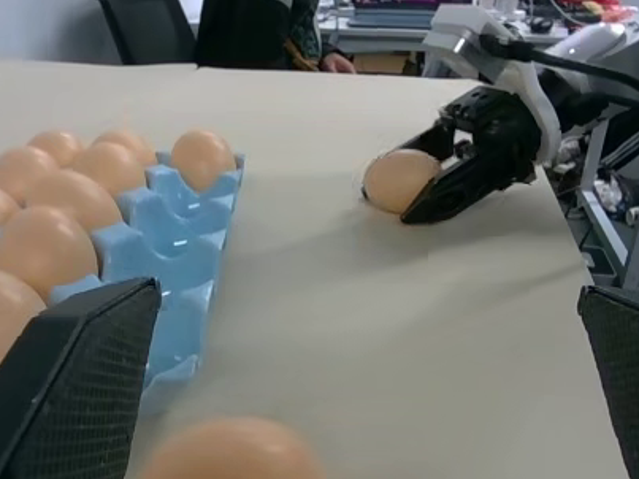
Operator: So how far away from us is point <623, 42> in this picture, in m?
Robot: Point <623, 42> sits about 0.372 m away.
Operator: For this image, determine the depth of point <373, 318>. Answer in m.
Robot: Estimated at 0.276 m.
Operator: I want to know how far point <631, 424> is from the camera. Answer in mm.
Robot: 85 mm, roughly.
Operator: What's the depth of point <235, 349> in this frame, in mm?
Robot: 252 mm from the camera.
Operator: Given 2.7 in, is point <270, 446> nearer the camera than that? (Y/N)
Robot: N
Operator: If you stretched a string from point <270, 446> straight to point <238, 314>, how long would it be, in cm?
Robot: Straight line: 12.4 cm.
